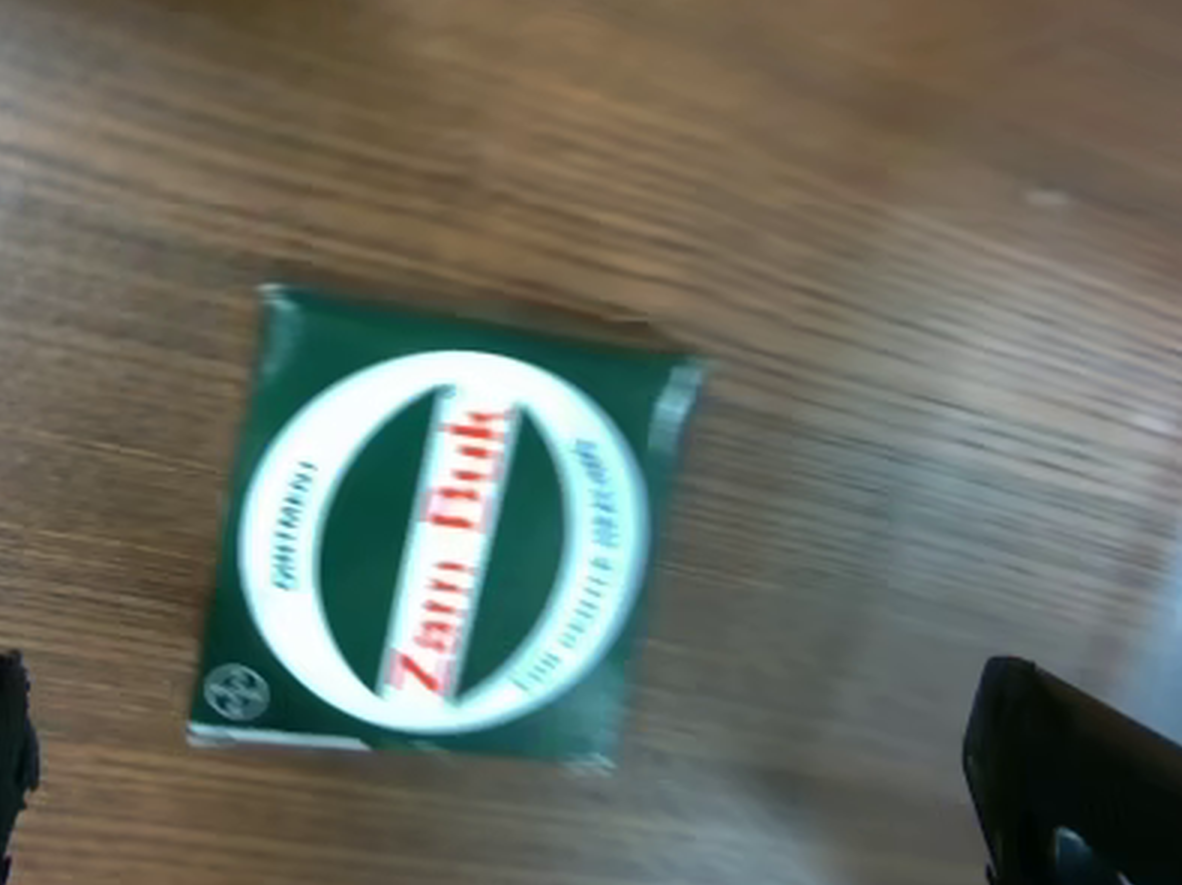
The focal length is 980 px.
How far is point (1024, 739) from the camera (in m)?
0.085
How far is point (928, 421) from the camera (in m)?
0.183
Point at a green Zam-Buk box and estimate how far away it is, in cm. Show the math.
Location: (454, 466)
Opposite edges: (411, 746), (483, 323)
Apparent size = sqrt((483 - 411)^2 + (746 - 323)^2) = 429 px
Actual size: about 6.3 cm
Depth = focal length * actual size / apparent size = 980 * 6.3 / 429 = 14.4 cm
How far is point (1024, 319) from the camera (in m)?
0.184
